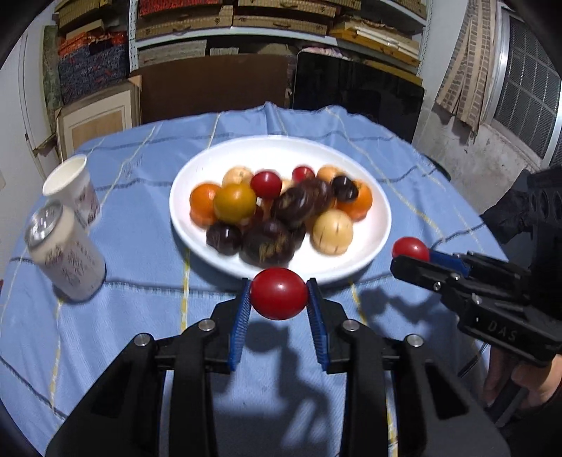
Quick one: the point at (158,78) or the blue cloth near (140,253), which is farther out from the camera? the point at (158,78)
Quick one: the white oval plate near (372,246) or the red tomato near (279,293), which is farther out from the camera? the white oval plate
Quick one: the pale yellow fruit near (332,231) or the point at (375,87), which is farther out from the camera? the point at (375,87)
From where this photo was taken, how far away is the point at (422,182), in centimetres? 31.9 centimetres
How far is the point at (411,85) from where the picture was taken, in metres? 1.004 metres
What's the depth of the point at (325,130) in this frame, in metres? 0.441 metres
